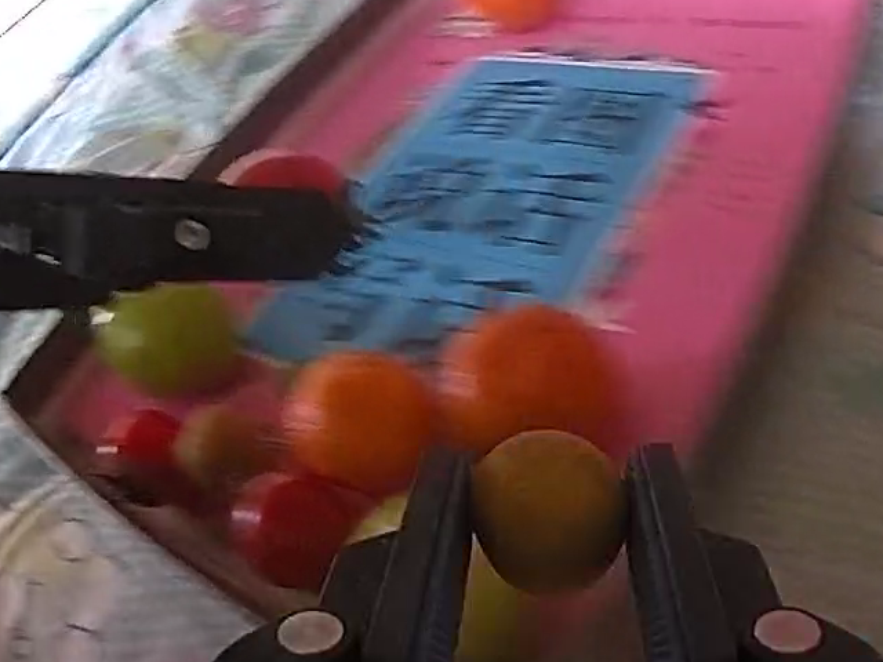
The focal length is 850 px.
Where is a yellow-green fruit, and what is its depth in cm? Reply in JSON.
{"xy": [542, 491], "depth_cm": 11.1}
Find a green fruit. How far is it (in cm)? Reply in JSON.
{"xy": [174, 342], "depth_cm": 24.6}
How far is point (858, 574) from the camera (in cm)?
17.4
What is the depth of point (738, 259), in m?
0.241
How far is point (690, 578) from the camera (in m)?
0.085
